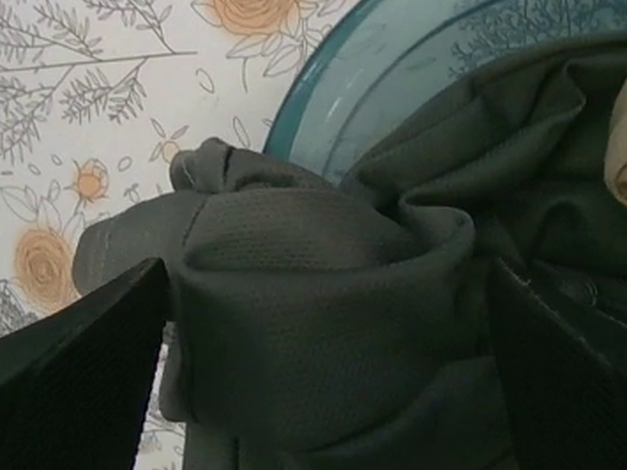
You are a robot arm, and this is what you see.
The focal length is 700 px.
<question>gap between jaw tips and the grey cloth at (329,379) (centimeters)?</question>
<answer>2.8</answer>
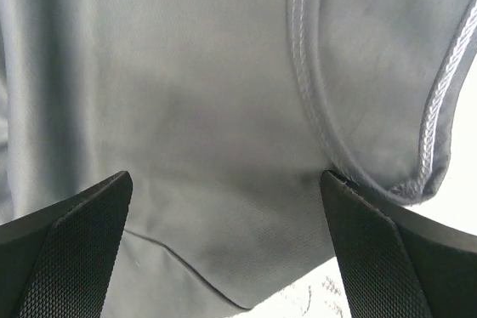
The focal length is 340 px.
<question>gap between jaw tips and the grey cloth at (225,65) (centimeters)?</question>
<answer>5.0</answer>
